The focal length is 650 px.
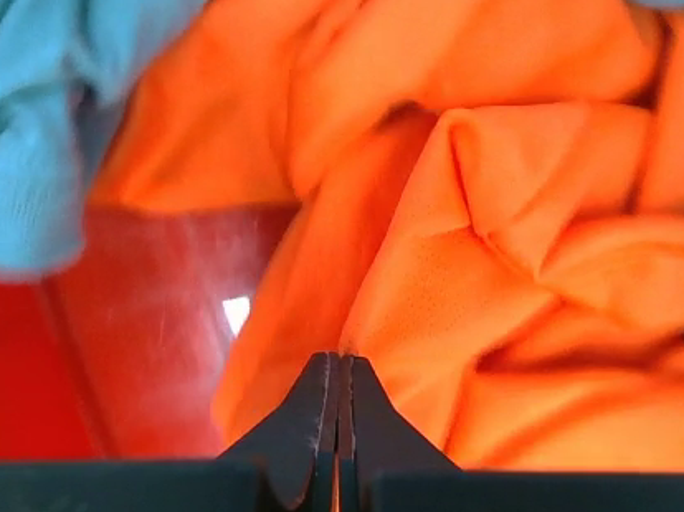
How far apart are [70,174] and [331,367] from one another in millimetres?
73

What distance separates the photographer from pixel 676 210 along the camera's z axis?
17.7 centimetres

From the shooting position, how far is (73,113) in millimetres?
146

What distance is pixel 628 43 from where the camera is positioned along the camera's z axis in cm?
17.5

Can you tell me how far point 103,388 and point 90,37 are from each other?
0.11 m

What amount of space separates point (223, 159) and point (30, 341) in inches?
3.05

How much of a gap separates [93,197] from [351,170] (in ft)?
0.25

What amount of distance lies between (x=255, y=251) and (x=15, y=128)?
0.08m

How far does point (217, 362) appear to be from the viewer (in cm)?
20.6

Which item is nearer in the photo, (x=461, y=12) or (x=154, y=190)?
(x=461, y=12)

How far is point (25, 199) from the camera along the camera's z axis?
0.14 metres

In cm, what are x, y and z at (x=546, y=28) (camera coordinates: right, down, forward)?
(5.3, -5.9, 17.0)

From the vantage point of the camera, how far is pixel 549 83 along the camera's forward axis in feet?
0.58

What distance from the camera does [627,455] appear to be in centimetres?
17.4

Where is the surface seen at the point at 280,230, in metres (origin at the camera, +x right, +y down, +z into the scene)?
(-0.019, -0.008, 0.203)

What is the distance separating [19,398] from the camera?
0.577 feet

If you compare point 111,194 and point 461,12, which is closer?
point 461,12

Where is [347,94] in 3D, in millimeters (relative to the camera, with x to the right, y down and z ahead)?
(2, -41, 168)

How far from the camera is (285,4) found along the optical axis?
0.17 m

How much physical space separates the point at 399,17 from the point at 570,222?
7.0 cm
